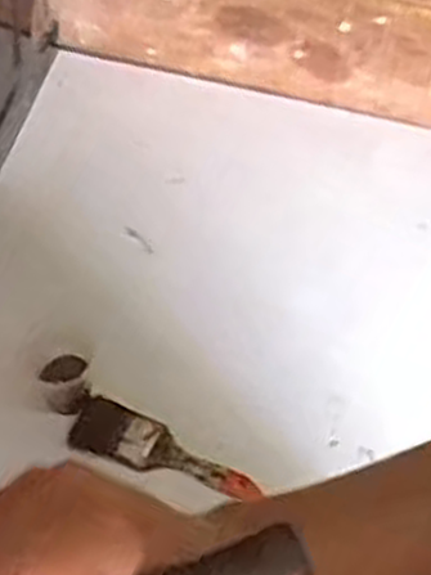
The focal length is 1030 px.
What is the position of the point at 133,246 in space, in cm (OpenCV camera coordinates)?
(-8.5, -4.3, 106.6)

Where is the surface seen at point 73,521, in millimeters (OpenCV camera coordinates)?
(-38, 63, 283)

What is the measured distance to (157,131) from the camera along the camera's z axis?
112.8 cm

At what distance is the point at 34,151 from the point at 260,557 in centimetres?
86.4

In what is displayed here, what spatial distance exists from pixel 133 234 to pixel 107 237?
0.03 metres

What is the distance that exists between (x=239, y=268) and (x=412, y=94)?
0.27 m

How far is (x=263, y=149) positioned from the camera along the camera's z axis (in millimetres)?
1110

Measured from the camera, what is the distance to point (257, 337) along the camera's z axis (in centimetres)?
102.3

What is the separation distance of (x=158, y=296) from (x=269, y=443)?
7.46 inches

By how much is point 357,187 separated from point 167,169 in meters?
0.20

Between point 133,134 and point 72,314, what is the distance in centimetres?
23.1

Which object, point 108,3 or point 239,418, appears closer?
point 239,418

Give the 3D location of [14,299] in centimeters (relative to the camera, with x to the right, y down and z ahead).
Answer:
(-19.4, 1.1, 101.3)

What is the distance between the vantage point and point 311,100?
3.779ft

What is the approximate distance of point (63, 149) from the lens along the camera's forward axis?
110.8 cm

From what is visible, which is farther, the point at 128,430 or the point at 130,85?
the point at 130,85

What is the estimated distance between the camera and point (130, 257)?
3.471 feet

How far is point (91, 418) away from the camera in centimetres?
94.8

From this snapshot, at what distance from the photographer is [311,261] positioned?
1.06 metres

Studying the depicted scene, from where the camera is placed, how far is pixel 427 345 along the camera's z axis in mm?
1047
